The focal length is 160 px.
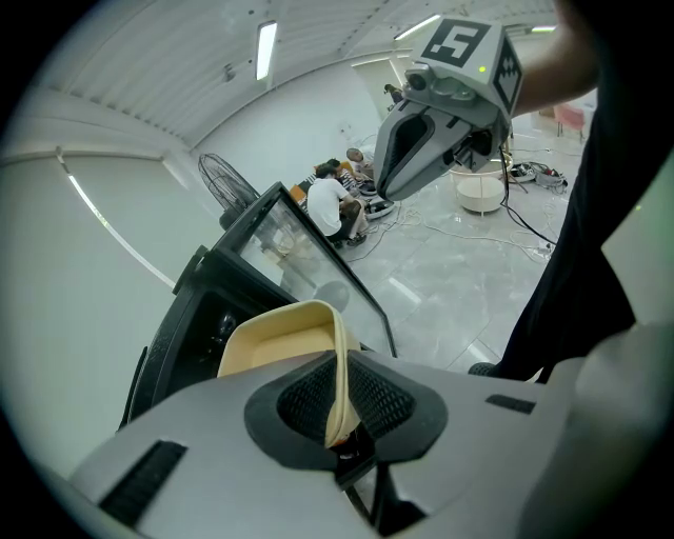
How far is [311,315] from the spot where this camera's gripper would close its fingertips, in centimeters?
5.5

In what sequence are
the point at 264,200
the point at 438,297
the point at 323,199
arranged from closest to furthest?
1. the point at 264,200
2. the point at 438,297
3. the point at 323,199

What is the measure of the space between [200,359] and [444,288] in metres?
1.276

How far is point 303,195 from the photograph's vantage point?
10.535 ft

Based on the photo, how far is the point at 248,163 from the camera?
2560 mm

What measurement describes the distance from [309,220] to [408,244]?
3.783ft

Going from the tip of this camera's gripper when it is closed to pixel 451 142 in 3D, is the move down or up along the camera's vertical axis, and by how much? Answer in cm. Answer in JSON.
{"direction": "up", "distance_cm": 16.4}

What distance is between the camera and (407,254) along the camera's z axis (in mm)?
1368

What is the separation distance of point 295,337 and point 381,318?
3.102 feet

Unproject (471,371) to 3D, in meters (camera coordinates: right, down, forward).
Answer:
(0.689, 0.523, 0.608)

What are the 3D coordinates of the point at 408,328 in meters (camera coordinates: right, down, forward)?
(0.458, 0.386, 0.981)

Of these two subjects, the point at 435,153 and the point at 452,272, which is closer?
the point at 435,153

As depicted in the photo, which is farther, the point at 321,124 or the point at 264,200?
the point at 321,124

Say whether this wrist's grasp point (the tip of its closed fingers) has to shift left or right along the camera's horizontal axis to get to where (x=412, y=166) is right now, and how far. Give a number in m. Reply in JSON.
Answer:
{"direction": "right", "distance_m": 0.059}

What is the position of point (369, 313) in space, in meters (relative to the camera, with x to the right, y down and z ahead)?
(0.163, 0.230, 0.848)

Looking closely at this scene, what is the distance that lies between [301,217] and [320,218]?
3.311 feet

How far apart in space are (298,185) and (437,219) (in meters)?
2.827

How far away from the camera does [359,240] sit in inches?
70.85

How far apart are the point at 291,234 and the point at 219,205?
98.42 inches

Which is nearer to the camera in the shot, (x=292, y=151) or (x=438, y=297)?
(x=438, y=297)

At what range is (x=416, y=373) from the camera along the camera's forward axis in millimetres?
64

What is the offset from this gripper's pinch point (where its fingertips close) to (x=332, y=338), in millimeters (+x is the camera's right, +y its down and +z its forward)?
(-15, 14, 41)

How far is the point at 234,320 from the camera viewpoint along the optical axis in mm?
271

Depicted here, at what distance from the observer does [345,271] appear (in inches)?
29.00

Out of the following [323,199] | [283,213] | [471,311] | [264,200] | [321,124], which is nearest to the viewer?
[264,200]

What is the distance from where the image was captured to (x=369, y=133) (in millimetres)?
2990

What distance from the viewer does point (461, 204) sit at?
1262mm
